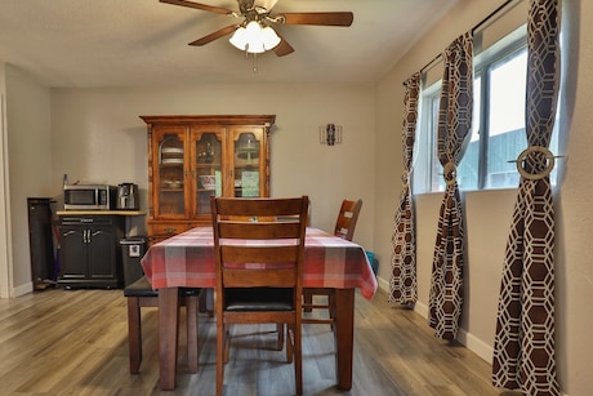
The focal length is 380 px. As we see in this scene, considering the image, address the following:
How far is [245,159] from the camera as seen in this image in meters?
4.21

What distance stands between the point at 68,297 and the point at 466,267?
11.5ft

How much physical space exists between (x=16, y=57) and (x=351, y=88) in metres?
3.51

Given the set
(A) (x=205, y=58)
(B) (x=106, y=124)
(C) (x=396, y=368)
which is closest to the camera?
(C) (x=396, y=368)

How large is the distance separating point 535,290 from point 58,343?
271 centimetres

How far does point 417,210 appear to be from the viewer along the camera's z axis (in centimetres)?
338

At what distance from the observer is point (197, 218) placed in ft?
13.4

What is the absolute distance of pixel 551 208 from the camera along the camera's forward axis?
1.78 meters

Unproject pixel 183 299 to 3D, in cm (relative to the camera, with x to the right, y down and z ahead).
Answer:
(-60, 54, 190)

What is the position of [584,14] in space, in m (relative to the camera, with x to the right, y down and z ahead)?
(1.16, -0.74, 1.73)

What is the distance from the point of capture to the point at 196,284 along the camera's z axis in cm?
173

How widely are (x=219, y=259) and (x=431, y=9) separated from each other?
7.94ft

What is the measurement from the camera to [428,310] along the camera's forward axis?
2871 mm

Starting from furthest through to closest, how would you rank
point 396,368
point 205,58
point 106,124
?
point 106,124, point 205,58, point 396,368

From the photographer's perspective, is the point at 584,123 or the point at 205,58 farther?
the point at 205,58

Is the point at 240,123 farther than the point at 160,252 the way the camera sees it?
Yes

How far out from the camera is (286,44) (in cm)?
275

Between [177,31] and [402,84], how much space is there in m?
2.11

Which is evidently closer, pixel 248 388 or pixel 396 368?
pixel 248 388

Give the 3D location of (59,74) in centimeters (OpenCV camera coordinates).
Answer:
(-253, -132, 385)

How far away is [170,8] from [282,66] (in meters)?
1.45

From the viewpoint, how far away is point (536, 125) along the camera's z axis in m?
1.82

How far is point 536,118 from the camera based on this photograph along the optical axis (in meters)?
1.82
